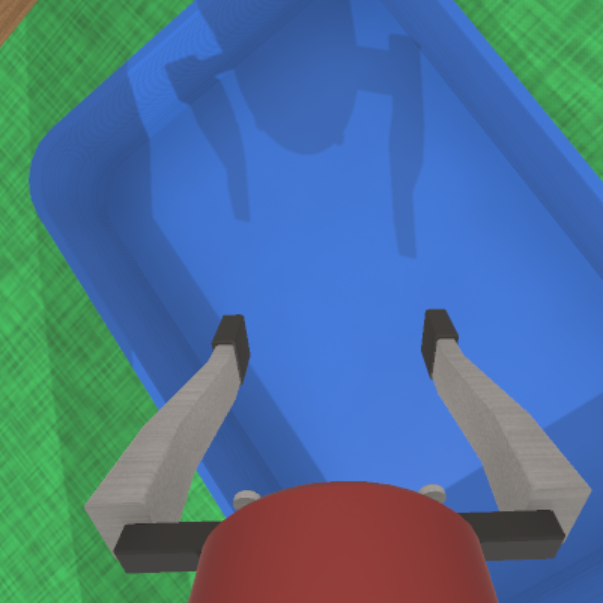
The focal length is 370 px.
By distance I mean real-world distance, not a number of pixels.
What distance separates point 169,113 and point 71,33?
84mm

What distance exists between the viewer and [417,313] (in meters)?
0.17

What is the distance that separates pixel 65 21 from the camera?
0.22m

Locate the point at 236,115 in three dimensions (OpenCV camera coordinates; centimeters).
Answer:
(-3.1, -9.5, 18.9)

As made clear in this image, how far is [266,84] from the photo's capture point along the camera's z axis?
0.18 m

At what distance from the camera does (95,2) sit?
0.21 m

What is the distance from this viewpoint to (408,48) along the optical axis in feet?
0.54

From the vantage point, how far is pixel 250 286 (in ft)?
0.63

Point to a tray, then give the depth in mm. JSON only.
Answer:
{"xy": [379, 209], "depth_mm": 172}

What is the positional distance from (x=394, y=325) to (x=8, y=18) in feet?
4.86

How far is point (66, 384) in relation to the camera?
225mm

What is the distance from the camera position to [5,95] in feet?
0.75

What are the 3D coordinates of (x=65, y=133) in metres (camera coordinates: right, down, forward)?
(-0.101, -0.074, 0.171)
